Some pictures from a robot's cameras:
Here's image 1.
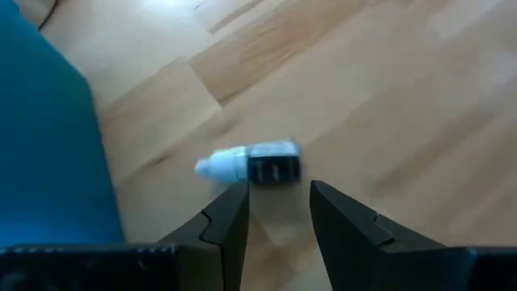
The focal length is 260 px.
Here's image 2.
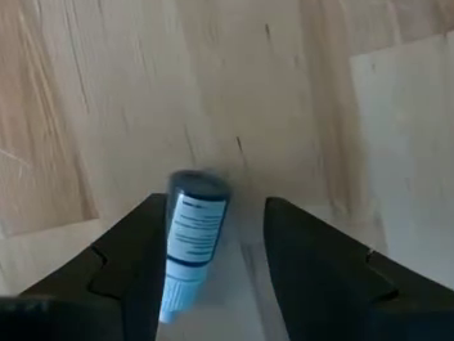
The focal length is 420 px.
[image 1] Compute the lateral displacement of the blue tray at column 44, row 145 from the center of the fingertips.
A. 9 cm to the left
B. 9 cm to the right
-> A. 9 cm to the left
